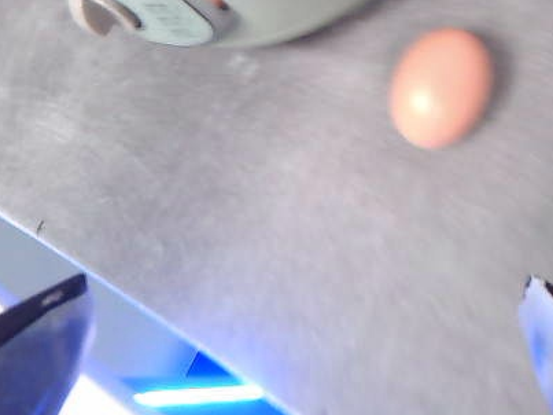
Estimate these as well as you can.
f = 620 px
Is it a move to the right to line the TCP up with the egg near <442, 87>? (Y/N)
Y
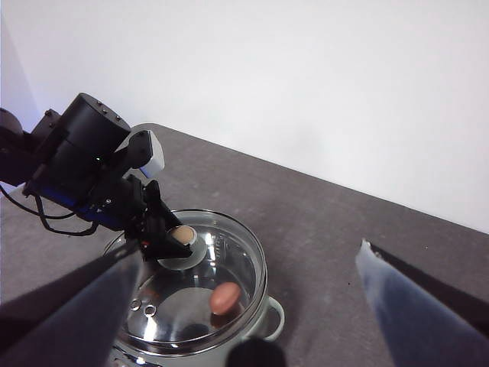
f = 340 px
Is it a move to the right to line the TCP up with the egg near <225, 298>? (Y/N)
N
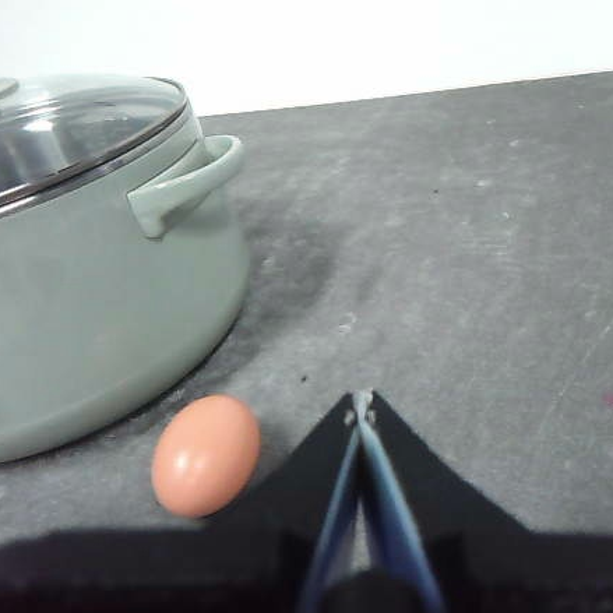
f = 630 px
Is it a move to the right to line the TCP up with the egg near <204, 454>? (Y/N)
N
